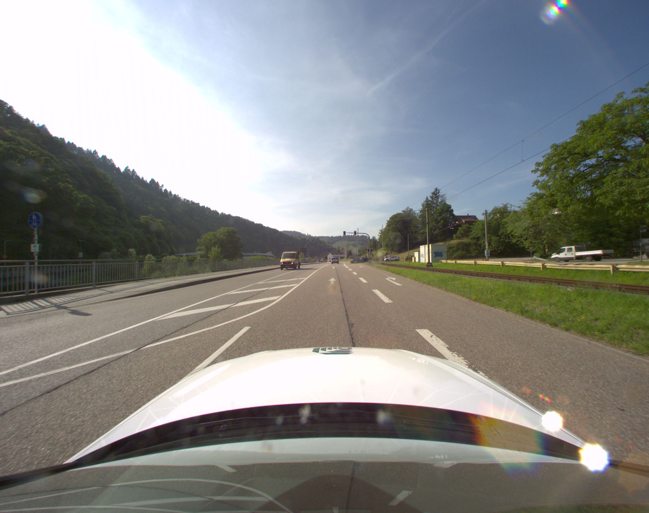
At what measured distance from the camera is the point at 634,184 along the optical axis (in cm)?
1552

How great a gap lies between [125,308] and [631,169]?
88.8 ft

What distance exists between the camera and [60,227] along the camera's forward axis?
65.2m

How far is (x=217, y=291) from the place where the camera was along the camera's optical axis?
34.6 ft

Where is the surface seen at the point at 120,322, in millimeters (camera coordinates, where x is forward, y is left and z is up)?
(5760, 4955, -1570)

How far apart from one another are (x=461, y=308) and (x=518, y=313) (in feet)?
4.29

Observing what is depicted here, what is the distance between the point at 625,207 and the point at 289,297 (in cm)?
2373

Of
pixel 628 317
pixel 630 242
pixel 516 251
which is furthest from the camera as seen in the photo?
pixel 516 251

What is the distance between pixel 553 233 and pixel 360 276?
42.3 meters

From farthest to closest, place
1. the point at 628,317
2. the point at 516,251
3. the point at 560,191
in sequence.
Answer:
1. the point at 516,251
2. the point at 560,191
3. the point at 628,317

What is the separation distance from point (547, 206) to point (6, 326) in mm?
33348

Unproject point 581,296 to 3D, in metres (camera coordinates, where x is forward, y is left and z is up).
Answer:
(5.56, -5.78, -0.94)

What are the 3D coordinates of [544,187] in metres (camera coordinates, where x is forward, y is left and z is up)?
(19.72, -17.48, 5.38)

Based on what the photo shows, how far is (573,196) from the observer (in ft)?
63.4

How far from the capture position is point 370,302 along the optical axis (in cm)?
782

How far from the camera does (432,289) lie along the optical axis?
1003cm

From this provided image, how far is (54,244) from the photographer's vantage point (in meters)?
61.5

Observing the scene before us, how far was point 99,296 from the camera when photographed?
29.9 feet

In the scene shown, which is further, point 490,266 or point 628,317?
point 490,266

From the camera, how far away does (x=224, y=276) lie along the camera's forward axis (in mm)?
17831

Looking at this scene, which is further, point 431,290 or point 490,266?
point 490,266

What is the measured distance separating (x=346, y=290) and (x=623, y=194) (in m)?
20.4

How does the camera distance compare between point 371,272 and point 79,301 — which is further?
point 371,272
